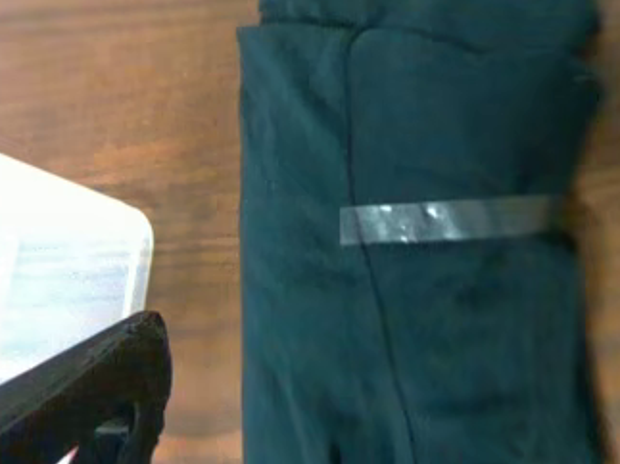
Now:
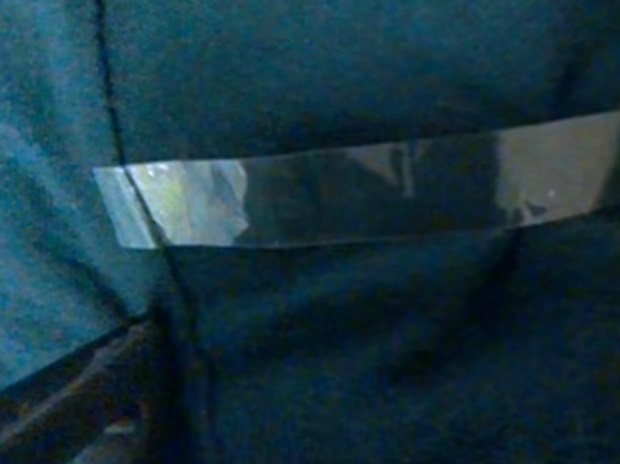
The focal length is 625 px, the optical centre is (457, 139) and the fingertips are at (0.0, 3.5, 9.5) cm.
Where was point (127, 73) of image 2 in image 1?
[357, 175]
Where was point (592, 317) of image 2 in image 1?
[534, 280]
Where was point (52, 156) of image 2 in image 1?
[324, 205]
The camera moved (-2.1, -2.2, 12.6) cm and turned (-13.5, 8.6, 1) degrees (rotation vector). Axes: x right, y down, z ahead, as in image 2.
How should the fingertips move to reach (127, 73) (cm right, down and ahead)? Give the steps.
Match in image 1: (357, 175)
Lens distortion: small
Without the rotation = (357, 175) rotated by (13.5, -8.6, -1) degrees = (254, 28)
Parallax in x = 254 - 127 = 127 px
Pixels from centre = 254 - 457 = -203 px
Depth = (focal length · move right - pixels from centre · move ahead) / parallax = (625 · (-2.1) - (-203) · 12.6) / 127 = (-1312.5 - (-2557.8)) / 127 = 1245.3 / 127 = 9.8 cm
Right of the camera = (x - centre x) · depth / focal length = (127 - 457) · 9.8 / 625 = -5.2 cm
Down from the camera = (y - centre y) · depth / focal length = (73 - 139) · 9.8 / 625 = -1.0 cm
From the fingertips = (right, down, depth) - fingertips = (-5.2, -1.0, 9.8) - (0.0, 3.5, 9.5) = (-5.2, -4.5, 0.3) cm
Between the fingers? no
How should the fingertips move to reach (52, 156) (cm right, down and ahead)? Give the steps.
Match in image 1: (324, 205)
Lens distortion: small
Without the rotation = (324, 205) rotated by (13.5, -8.6, -1) degrees = (221, 60)
Parallax in x = 221 - 52 = 169 px
Pixels from centre = 221 - 457 = -236 px
Depth = (focal length · move right - pixels from centre · move ahead) / parallax = (625 · (-2.1) - (-236) · 12.6) / 169 = (-1312.5 - (-2973.6)) / 169 = 1661.1 / 169 = 9.8 cm
Right of the camera = (x - centre x) · depth / focal length = (52 - 457) · 9.8 / 625 = -6.4 cm
Down from the camera = (y - centre y) · depth / focal length = (156 - 139) · 9.8 / 625 = 0.3 cm
From the fingertips = (right, down, depth) - fingertips = (-6.4, 0.3, 9.8) - (0.0, 3.5, 9.5) = (-6.4, -3.2, 0.3) cm
Between the fingers? no
